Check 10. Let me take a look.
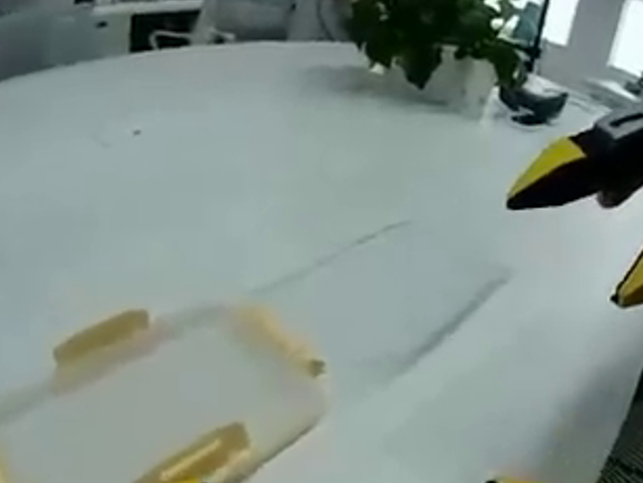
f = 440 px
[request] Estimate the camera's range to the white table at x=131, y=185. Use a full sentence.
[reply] The white table at x=131, y=185 lies at roughly 41.2 centimetres from the camera.
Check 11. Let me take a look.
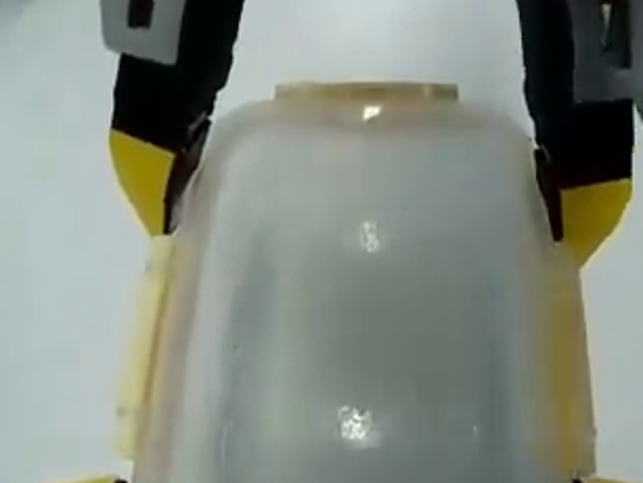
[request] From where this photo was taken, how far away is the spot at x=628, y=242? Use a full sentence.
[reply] The spot at x=628, y=242 sits 17.8 centimetres from the camera.
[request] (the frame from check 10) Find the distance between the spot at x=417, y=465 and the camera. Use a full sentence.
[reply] The distance from the camera to the spot at x=417, y=465 is 20.4 centimetres.
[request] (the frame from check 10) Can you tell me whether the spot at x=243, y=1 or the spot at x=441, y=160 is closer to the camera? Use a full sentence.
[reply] Of the spot at x=243, y=1 and the spot at x=441, y=160, the one in front from the camera's view is the spot at x=441, y=160.
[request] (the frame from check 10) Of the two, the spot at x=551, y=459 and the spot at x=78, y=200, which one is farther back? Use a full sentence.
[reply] Of the spot at x=551, y=459 and the spot at x=78, y=200, the more remote from the camera is the spot at x=78, y=200.
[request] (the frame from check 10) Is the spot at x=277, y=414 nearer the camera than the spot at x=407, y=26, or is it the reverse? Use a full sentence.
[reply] Weighing the spot at x=277, y=414 against the spot at x=407, y=26 for camera distance, the nearer is the spot at x=277, y=414.
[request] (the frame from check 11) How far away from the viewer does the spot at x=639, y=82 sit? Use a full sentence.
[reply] The spot at x=639, y=82 sits 7.7 centimetres from the camera.
